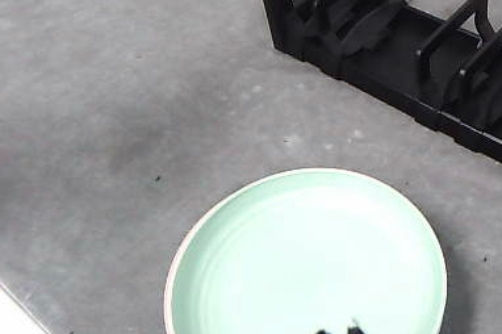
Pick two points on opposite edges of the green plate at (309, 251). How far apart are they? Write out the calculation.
Physical span ~ 20.1 cm
Edge pixels: (167, 283), (443, 305)
Span in the image = sqrt((443 - 167)**2 + (305 - 283)**2) = 277 px
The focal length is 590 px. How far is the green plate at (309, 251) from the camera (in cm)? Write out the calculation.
Distance = focal length * physical span / span in the image = 590 * 20.1 / 277 = 42.8 cm
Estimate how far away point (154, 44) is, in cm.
66.0
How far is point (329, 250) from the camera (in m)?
0.472
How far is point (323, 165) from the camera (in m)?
0.536
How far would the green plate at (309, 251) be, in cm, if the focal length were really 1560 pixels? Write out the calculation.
Distance = focal length * physical span / span in the image = 1560 * 20.1 / 277 = 113.2 cm
